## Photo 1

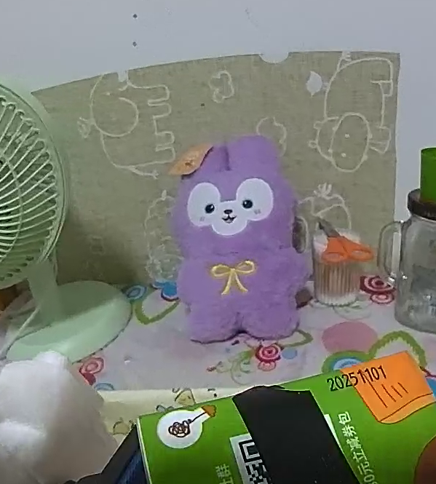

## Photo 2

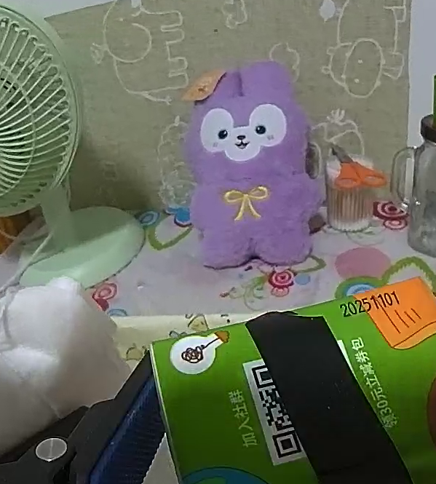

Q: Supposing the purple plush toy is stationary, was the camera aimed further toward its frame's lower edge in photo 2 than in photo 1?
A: Yes
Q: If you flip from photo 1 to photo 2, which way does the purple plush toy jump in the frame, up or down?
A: Up
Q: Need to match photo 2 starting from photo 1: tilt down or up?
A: Down
